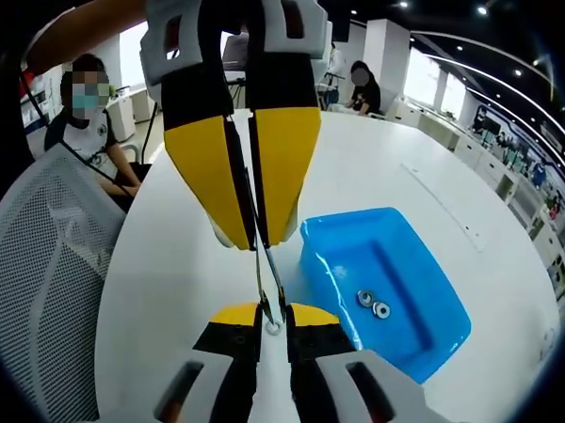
Operator: Which one is deeper in the image, the spot at column 251, row 353 or the blue container at column 426, row 309?
Robot: the blue container at column 426, row 309
Operator: Work out how far the blue container at column 426, row 309 is from the spot at column 303, row 289. Use cm.
Robot: 13.5 centimetres
Operator: Tell me the distance from the camera to the spot at column 303, row 289. Use cm.
Robot: 18.1 centimetres
